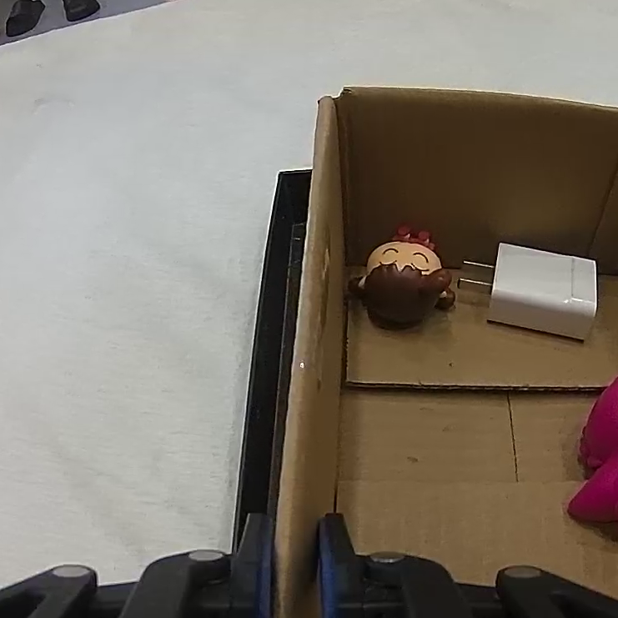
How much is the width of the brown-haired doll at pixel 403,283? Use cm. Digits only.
3.6
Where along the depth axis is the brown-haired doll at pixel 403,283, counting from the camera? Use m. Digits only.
0.242
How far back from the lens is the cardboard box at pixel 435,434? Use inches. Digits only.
9.2
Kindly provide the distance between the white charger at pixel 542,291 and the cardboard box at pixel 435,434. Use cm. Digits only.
7.5
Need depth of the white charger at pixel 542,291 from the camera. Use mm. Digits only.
239
